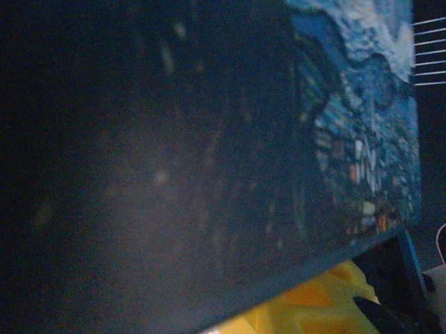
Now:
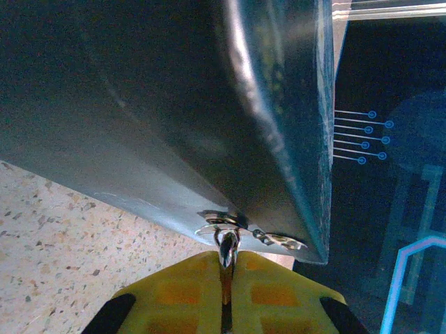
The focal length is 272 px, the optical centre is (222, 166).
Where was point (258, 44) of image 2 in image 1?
moved
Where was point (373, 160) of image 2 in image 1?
out of view
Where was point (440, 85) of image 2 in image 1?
out of view
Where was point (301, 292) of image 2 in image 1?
on the gripper
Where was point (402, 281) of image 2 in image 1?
out of view
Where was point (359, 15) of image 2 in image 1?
out of view
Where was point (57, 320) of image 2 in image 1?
out of view
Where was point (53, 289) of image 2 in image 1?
out of view
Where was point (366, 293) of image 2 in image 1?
out of view
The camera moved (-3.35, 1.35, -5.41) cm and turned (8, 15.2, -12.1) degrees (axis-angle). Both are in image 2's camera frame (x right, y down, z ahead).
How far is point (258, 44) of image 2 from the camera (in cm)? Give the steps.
Match in image 1: it moved, so can't triangulate
Depth ≈ 4.2 cm
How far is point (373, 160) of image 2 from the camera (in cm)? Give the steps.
Match in image 1: out of view, so can't triangulate
Depth ≈ 62.1 cm
